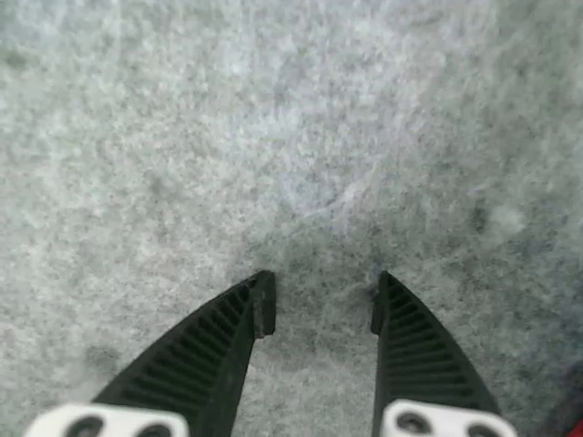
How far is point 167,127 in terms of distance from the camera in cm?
10.0

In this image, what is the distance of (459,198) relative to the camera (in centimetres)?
10.9

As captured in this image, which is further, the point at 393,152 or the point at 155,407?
the point at 393,152

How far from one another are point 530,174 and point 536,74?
0.025 metres

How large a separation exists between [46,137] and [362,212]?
3.16 inches

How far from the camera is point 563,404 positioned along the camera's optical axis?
0.133 m

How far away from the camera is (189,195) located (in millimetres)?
105

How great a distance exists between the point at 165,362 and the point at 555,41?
0.381 ft

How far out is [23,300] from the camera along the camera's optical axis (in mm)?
112

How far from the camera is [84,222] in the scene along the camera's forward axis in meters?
0.106

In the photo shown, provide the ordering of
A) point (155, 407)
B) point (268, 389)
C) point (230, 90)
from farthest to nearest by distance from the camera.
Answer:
point (268, 389)
point (230, 90)
point (155, 407)

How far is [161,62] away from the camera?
0.095m

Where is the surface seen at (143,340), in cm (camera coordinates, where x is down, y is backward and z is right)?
(3.5, -11.8, -4.5)

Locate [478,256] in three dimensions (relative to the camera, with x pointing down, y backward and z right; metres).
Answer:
(0.010, -0.115, 0.050)

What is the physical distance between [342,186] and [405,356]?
0.044m

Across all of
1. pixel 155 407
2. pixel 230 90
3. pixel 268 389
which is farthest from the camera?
pixel 268 389

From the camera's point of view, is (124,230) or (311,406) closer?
(124,230)

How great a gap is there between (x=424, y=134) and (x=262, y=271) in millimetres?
55

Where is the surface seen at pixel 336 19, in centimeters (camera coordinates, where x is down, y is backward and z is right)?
(-4.6, -9.4, 0.8)

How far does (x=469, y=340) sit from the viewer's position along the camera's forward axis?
12.4 cm

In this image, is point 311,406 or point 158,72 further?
point 311,406

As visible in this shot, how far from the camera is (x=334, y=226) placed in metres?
0.110

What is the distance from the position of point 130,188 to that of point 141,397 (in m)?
0.051
